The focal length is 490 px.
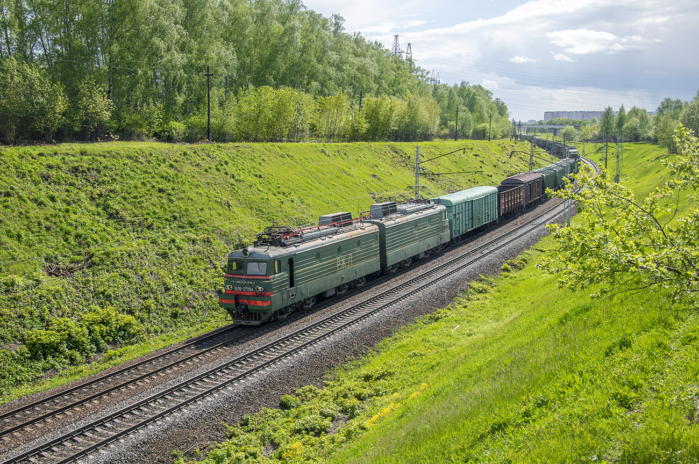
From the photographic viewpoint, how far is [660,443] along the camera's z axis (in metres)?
8.27

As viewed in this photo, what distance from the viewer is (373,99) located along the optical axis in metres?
76.1

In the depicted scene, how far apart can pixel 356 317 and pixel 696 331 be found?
13414 millimetres

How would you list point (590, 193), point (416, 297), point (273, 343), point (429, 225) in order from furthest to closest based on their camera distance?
1. point (429, 225)
2. point (416, 297)
3. point (273, 343)
4. point (590, 193)

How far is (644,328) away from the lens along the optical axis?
1280 centimetres

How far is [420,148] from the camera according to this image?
7881 cm

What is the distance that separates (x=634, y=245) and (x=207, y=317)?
19431mm

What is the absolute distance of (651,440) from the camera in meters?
8.41

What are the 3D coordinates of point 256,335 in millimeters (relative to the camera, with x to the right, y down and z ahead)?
(-3918, 4370, 20531)

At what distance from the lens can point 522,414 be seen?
10.8 metres

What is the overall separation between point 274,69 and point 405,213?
39799 millimetres

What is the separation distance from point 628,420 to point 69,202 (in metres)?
26.9

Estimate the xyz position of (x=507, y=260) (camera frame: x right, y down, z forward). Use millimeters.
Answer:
(10724, 1955, 33219)

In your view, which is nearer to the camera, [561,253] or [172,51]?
[561,253]

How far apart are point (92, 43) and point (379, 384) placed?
127 feet

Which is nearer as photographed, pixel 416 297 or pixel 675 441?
pixel 675 441

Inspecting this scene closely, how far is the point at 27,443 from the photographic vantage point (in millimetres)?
12875

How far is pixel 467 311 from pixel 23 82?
31.8m

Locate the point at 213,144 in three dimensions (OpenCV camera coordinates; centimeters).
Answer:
(-1161, -752, 4181)

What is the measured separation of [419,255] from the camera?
33.9 metres

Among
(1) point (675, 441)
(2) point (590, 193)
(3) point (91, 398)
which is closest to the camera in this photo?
(1) point (675, 441)

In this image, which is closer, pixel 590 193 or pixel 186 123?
pixel 590 193

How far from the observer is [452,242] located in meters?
39.4
